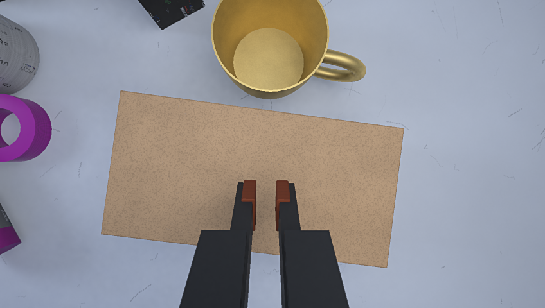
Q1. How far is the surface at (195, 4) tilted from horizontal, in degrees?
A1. about 90°

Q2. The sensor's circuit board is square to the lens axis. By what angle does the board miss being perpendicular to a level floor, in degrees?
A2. about 88°

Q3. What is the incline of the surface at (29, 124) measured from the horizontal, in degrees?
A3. about 0°

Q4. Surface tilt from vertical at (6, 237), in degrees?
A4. about 3°

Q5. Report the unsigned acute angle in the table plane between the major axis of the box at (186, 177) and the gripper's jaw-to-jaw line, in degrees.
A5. about 7°

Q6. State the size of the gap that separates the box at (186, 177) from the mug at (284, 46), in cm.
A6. about 1.4 cm

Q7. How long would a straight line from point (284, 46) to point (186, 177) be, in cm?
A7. about 15.1 cm

